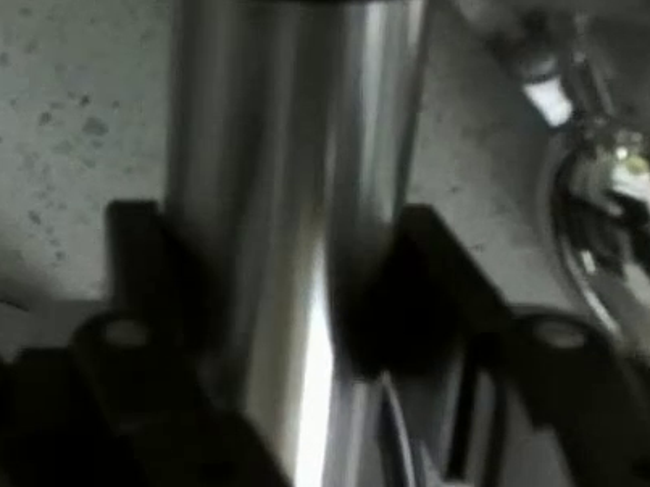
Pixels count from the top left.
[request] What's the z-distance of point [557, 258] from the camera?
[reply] It's about 8 in away.
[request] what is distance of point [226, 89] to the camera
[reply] The camera is 6 in from point [226, 89].
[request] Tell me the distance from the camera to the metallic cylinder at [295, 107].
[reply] It's roughly 5 in from the lens.
